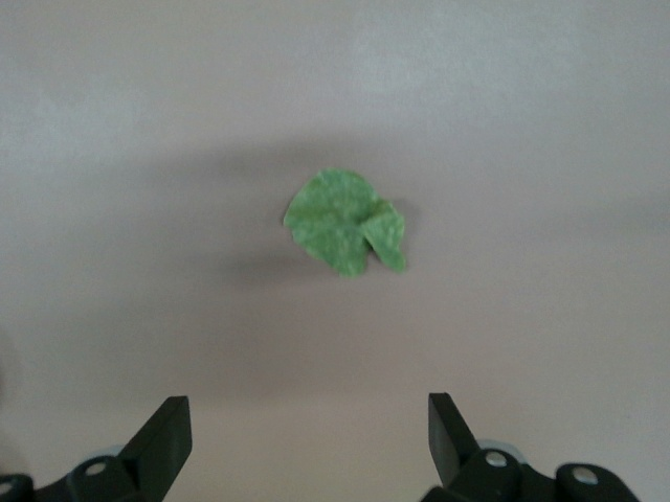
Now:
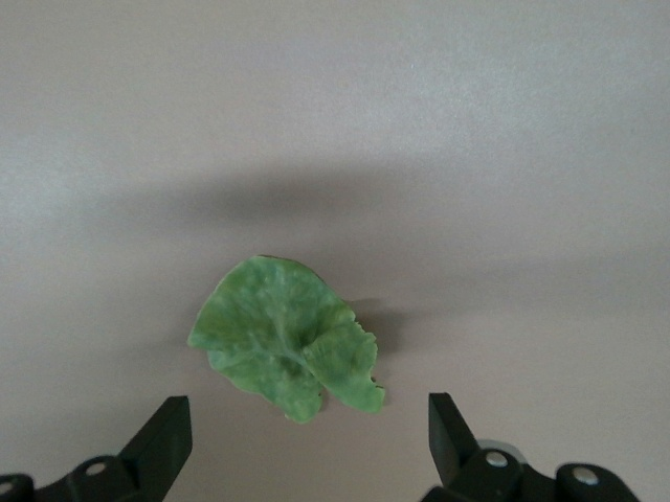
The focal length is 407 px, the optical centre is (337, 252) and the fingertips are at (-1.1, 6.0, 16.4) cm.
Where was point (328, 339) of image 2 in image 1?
[375, 220]
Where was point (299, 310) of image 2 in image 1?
[356, 202]
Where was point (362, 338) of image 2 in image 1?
[396, 220]
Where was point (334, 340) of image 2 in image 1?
[378, 221]
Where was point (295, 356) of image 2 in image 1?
[353, 231]
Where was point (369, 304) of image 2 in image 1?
[399, 203]
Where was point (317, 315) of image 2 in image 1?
[367, 206]
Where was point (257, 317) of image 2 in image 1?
[328, 206]
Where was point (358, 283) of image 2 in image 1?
[393, 188]
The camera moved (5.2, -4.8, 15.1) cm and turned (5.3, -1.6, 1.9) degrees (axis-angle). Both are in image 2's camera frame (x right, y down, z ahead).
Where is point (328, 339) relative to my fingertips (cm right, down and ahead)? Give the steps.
Match in image 1: (375, 220)
Lens distortion: small
Without the rotation = (375, 220) rotated by (-5.3, 1.6, -1.9) degrees = (386, 256)
Parallax in y = 256 - 339 = -83 px
Pixels from centre = 256 - 252 = 4 px
Depth = (focal length × move down - pixels from centre × move ahead) / parallax = (407 × (-4.8) - 4 × 15.1) / (-83) = (-1953.6 - 60.4) / (-83) = -2014 / (-83) = 24.3 cm
Right of the camera = (x - centre x) × depth / focal length = (328 - 337) × 24.3 / 407 = -0.5 cm
Down from the camera = (y - centre y) × depth / focal length = (339 - 252) × 24.3 / 407 = 5.2 cm
Offset = (right, down, depth) - fingertips = (-0.5, 5.2, 24.3) - (-1.1, 6.0, 16.4) = (0.6, -0.8, 7.9) cm
Would closing now pinch that exact spot? no
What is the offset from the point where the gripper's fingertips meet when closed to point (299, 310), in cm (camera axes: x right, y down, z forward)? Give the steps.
Match in image 1: (356, 202)
Lens distortion: small
Without the rotation = (356, 202) rotated by (-5.3, 1.6, -1.9) degrees = (366, 239)
Parallax in y = 239 - 310 = -71 px
Pixels from centre = 239 - 252 = -13 px
Depth = (focal length × move down - pixels from centre × move ahead) / parallax = (407 × (-4.8) - (-13) × 15.1) / (-71) = (-1953.6 - (-196.3)) / (-71) = -1757.3 / (-71) = 24.8 cm
Right of the camera = (x - centre x) × depth / focal length = (299 - 337) × 24.8 / 407 = -2.3 cm
Down from the camera = (y - centre y) × depth / focal length = (310 - 252) × 24.8 / 407 = 3.5 cm
Offset = (right, down, depth) - fingertips = (-2.3, 3.5, 24.8) - (-1.1, 6.0, 16.4) = (-1.2, -2.5, 8.4) cm
Would closing now pinch that exact spot? no
